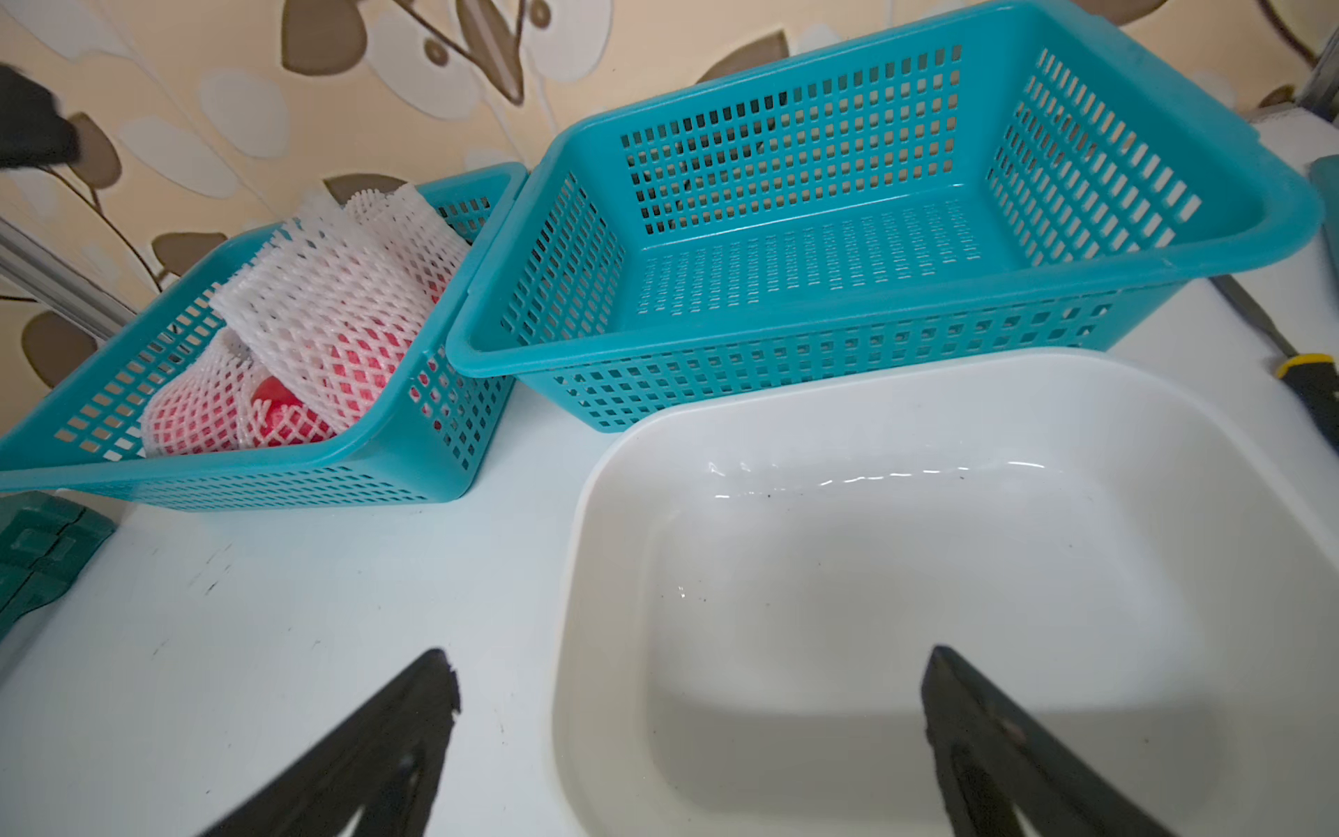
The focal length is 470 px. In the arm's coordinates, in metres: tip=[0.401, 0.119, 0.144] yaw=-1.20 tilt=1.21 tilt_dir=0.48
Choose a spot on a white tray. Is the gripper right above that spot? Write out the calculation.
White tray: pixel (869, 564)
Spot straight below the gripper: (771, 768)
Error right in the picture ≈ 0.056 m
Error up in the picture ≈ 0.073 m
Picture right, in the arm's axes = (cos(yaw), sin(yaw)) = (cos(-1.20), sin(-1.20)) = (0.362, -0.932)
Picture up, in the arm's axes = (-sin(yaw), cos(yaw)) = (0.932, 0.362)
Move = error right × picture right + error up × picture up = 0.056 × (0.362, -0.932) + 0.073 × (0.932, 0.362) = (0.088, -0.026) m
Target = tip + move = (0.401, 0.119) + (0.088, -0.026) = (0.489, 0.093) m
Distance to move = √(0.088² + (-0.026)²) = 0.092 m
Lined up (within 0.02 m)? 0.092 ≥ 0.02, so no
